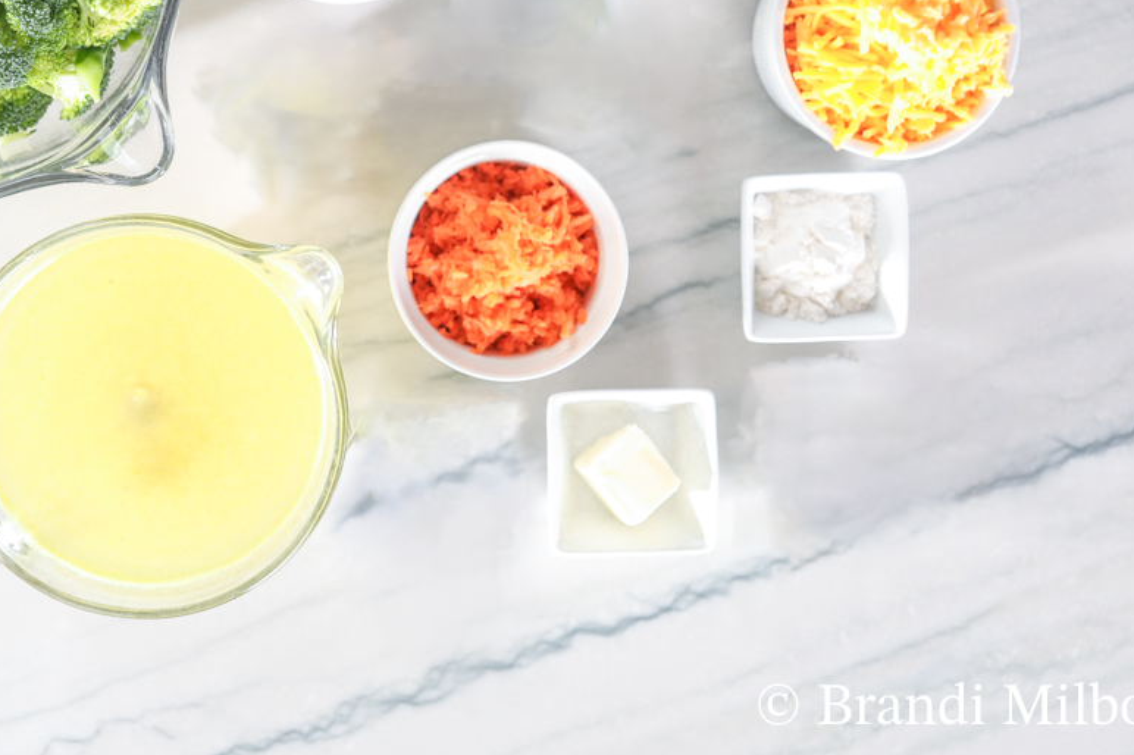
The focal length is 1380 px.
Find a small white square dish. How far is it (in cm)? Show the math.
Pixel: (673, 444)
Endpoints: (550, 473), (719, 467)
Span in the image = sqrt((719 - 550)^2 + (473 - 467)^2) = 169 px
Real span: about 7.2 cm
Distance = focal length * real span / span in the image = 1380 * 7.2 / 169 = 58.8 cm
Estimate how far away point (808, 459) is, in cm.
62.2
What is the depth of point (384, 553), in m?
0.617
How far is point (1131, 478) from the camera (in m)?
0.634
